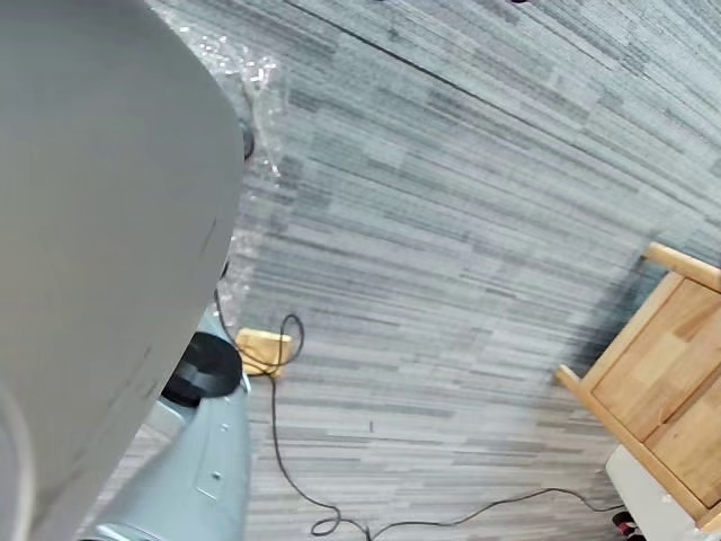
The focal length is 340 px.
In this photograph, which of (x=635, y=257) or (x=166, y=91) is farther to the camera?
(x=635, y=257)

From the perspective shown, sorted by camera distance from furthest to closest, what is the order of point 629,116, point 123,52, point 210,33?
point 629,116 → point 210,33 → point 123,52

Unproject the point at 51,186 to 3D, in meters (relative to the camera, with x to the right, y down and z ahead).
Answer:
(-0.101, -0.029, 0.107)

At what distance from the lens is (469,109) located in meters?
0.602

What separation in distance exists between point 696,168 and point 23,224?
1120 millimetres

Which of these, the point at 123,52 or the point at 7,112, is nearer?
the point at 7,112

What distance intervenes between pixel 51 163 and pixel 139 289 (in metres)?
0.059

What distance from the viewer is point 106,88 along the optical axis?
0.129 m

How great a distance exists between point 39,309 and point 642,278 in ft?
3.475

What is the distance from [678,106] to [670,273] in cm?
36.5

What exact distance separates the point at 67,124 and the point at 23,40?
2.6cm

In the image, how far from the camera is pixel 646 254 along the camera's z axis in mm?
813

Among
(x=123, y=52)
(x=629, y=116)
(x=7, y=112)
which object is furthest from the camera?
(x=629, y=116)

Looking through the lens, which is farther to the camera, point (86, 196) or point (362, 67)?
point (362, 67)

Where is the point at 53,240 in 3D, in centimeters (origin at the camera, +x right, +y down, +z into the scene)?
(-10.2, -1.2, 10.8)

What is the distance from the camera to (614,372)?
0.878 metres

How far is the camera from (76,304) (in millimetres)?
120

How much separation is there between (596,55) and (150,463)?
0.888 meters

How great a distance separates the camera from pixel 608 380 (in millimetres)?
886

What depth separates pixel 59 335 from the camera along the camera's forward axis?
0.120 m

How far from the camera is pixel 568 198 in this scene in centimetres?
71.5

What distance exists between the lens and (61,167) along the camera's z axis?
11.0cm

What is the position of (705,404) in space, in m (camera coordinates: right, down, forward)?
(0.686, 0.258, 0.688)
